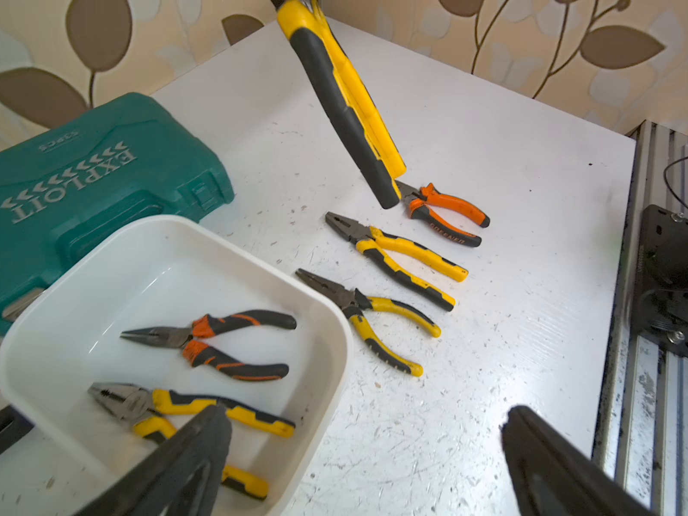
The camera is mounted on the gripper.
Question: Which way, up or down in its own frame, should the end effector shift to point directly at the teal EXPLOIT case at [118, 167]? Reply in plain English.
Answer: Go up.

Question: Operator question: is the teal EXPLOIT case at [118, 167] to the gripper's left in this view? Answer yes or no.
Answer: yes

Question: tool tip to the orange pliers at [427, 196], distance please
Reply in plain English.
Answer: roughly 30.7 centimetres

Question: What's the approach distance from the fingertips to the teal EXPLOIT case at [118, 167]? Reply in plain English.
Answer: The teal EXPLOIT case at [118, 167]: 25.3 centimetres.

